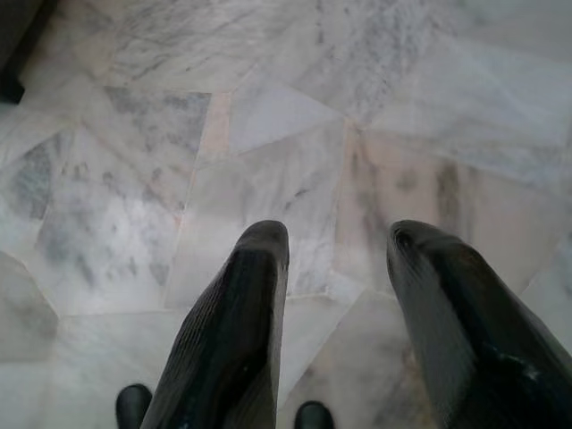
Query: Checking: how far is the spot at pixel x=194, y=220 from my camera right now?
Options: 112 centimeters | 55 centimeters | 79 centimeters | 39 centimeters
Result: 79 centimeters
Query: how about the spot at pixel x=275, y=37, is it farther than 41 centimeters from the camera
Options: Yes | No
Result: Yes
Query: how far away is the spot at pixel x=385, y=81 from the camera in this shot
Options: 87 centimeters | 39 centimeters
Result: 87 centimeters
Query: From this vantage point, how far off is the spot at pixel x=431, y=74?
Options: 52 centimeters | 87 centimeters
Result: 87 centimeters
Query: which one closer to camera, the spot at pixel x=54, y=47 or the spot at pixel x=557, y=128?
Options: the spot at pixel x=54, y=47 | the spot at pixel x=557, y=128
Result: the spot at pixel x=557, y=128
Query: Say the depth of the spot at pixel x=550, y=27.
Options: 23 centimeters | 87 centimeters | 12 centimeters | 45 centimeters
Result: 87 centimeters
